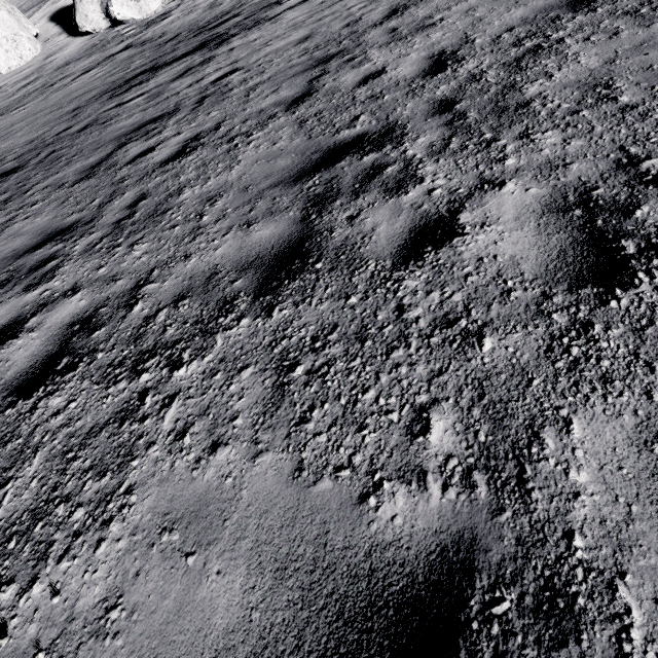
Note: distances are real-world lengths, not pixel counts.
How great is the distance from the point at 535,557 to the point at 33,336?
408cm

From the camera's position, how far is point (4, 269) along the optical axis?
14.0 feet

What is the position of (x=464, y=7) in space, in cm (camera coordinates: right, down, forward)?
(243, -578, 592)

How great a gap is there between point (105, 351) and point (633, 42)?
5.99 m

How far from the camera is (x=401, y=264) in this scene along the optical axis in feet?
7.74

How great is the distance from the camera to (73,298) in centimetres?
333

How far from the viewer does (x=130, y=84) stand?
34.9ft

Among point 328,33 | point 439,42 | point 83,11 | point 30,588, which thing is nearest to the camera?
point 30,588

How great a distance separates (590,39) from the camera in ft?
12.4

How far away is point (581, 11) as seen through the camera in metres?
4.34

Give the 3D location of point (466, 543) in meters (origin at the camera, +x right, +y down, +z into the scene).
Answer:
(0.54, 0.85, 1.30)

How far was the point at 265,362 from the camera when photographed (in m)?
2.15

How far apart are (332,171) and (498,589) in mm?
3580

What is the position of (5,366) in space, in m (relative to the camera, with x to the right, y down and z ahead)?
(-2.85, 0.33, 2.90)

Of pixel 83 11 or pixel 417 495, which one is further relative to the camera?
pixel 83 11

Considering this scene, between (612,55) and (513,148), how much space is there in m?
1.93

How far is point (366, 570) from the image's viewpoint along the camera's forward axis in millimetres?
1335

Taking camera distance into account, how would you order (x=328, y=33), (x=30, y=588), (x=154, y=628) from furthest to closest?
1. (x=328, y=33)
2. (x=30, y=588)
3. (x=154, y=628)

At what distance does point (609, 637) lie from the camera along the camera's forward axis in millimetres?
1060

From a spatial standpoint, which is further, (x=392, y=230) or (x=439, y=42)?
(x=439, y=42)

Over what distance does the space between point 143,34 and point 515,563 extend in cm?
2301

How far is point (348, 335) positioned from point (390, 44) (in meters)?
6.35

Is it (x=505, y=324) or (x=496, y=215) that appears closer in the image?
(x=505, y=324)
